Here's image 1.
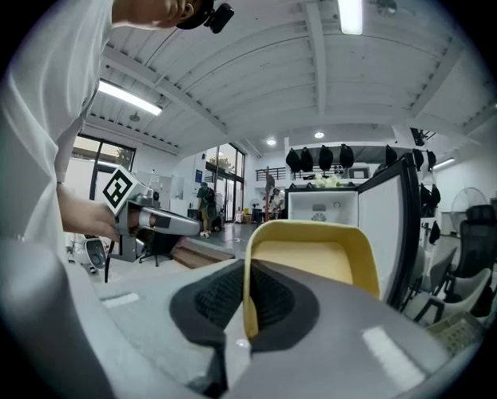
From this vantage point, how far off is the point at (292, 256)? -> Around 13.8 cm.
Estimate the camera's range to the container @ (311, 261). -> Close to 13.8 cm.
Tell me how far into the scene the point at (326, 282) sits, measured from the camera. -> I'd say 6.4 cm.
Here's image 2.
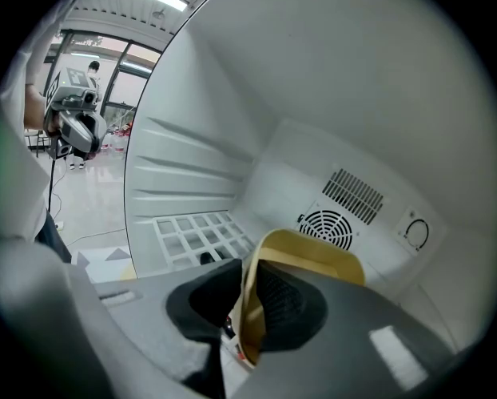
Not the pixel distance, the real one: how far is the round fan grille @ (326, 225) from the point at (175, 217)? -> Close to 23.1 cm.
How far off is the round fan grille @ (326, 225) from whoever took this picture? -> Roughly 16.0 cm.
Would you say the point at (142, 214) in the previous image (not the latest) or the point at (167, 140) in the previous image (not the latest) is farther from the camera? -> the point at (167, 140) in the previous image (not the latest)
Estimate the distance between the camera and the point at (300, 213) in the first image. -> Depth: 119.3 cm.
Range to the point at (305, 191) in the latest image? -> Maybe 18.1 cm.
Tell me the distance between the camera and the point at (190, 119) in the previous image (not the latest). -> Approximately 353.3 cm.
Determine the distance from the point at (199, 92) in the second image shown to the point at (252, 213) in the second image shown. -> approx 21.0 cm
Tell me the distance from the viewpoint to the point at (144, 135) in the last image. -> 9.4 cm, roughly.
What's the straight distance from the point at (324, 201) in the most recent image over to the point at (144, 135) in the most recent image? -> It's about 24.3 cm.
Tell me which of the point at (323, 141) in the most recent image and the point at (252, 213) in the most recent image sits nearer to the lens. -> Pretty sure it's the point at (323, 141) in the most recent image.
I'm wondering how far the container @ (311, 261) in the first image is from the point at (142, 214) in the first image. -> I get 27.5 cm.
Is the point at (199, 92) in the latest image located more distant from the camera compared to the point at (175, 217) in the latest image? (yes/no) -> No.
